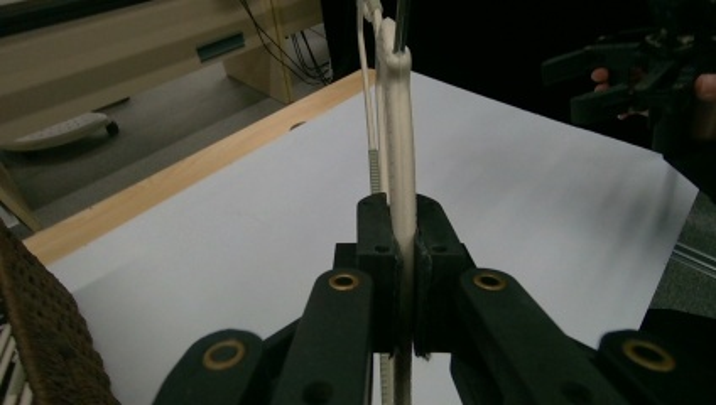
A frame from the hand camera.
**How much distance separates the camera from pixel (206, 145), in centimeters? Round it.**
Roughly 162 cm

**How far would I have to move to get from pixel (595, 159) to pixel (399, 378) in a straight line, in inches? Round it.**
Roughly 20 in

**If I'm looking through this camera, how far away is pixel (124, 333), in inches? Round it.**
Roughly 13 in

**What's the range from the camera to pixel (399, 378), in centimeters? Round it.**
Roughly 9 cm

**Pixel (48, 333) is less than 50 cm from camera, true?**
Yep

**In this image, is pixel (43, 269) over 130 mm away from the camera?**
Yep

